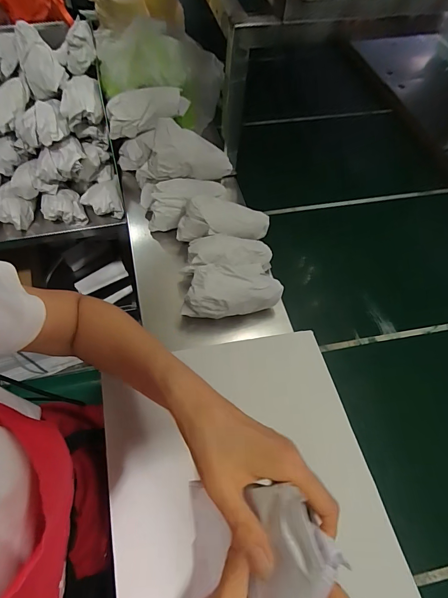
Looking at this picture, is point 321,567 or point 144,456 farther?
point 144,456

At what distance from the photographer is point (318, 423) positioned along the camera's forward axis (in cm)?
42.3

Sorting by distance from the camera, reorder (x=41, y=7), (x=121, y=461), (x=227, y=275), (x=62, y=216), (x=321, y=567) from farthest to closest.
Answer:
(x=41, y=7)
(x=62, y=216)
(x=227, y=275)
(x=121, y=461)
(x=321, y=567)

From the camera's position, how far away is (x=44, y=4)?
3.591 feet

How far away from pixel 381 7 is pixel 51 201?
63.9 cm

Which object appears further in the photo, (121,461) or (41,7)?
(41,7)

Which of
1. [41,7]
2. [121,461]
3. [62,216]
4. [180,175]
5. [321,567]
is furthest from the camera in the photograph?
[41,7]

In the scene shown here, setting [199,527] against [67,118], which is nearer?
[199,527]

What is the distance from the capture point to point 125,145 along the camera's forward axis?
697 mm

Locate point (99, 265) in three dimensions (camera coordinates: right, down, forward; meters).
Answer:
(-0.397, -0.101, 1.053)

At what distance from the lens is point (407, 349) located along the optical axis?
1.911ft

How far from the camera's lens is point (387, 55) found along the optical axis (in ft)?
3.805

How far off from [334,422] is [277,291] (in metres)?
0.208

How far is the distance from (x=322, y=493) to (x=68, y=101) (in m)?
0.735

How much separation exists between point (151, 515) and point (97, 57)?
0.793 meters

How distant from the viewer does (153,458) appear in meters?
0.373

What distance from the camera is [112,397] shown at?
0.402 meters

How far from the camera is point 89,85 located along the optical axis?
663 mm

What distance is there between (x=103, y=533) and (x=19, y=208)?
0.611 meters

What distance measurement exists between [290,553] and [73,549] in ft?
0.945

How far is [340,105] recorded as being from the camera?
915 millimetres

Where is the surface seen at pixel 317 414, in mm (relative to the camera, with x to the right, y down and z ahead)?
(115, 147, 425)

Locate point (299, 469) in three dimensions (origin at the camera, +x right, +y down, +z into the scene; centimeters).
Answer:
(5.0, 11.6, 22.6)
